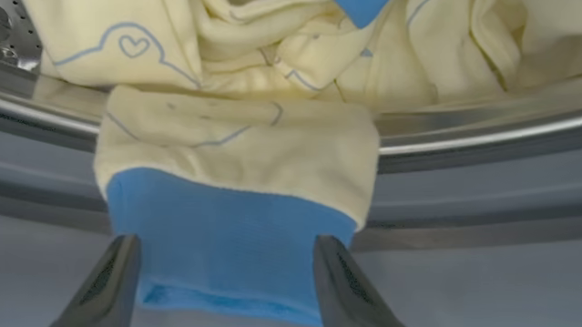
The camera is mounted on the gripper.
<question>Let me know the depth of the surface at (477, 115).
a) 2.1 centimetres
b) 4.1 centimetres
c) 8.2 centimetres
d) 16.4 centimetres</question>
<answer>d)</answer>
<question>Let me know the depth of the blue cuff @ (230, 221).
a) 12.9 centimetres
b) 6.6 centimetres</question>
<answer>a)</answer>
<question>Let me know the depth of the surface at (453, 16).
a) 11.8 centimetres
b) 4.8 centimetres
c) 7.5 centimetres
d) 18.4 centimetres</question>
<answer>d)</answer>
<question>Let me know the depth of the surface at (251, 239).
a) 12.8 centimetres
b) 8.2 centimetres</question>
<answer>a)</answer>
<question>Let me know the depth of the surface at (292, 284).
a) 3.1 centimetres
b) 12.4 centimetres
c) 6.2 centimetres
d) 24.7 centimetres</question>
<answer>b)</answer>
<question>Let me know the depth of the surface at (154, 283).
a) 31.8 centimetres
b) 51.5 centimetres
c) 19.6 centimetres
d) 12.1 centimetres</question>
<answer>d)</answer>
